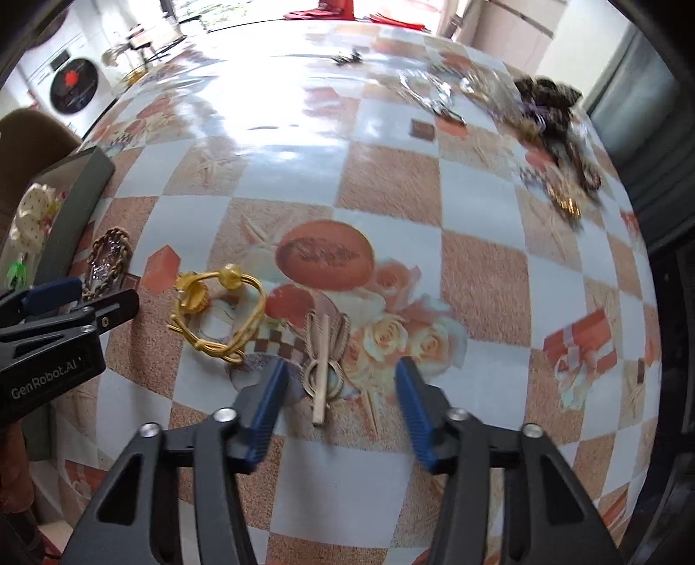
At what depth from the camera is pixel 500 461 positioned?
6.2 centimetres

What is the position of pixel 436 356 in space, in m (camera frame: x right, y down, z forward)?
(0.050, 0.031, 0.129)

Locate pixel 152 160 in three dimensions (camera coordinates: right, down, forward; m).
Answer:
(-0.167, -0.121, 0.170)

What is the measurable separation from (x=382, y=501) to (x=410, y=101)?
298mm

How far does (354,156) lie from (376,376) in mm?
141

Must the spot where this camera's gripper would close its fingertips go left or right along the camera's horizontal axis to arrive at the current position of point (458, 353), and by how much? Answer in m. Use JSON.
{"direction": "right", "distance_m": 0.061}

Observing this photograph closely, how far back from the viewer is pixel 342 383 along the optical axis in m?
0.125

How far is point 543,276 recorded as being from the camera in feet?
0.472

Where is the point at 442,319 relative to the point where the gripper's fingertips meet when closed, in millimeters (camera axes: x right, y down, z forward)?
(53, -24, 6)

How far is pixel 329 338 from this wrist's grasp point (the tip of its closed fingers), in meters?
0.017

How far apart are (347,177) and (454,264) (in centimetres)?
8.6

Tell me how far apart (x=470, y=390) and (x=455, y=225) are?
0.098 m

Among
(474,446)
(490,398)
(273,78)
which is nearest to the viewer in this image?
(474,446)

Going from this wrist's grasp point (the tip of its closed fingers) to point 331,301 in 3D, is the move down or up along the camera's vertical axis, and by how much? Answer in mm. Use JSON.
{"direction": "up", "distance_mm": 34}

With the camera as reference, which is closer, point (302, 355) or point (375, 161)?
point (302, 355)

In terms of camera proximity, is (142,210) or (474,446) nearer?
(474,446)

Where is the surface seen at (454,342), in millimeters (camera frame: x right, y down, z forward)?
(60, 24, 131)

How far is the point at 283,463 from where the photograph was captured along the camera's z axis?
112mm

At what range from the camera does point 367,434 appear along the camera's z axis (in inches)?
4.63

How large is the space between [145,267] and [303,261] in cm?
10.8

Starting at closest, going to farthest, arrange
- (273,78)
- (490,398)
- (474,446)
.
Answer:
(474,446) < (490,398) < (273,78)

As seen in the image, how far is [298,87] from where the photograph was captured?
19.4cm

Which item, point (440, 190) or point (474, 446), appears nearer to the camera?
point (474, 446)

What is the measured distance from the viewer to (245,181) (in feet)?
0.521

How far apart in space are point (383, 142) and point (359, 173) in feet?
0.127

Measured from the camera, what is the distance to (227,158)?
0.166m

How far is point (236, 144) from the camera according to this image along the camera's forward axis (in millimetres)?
170
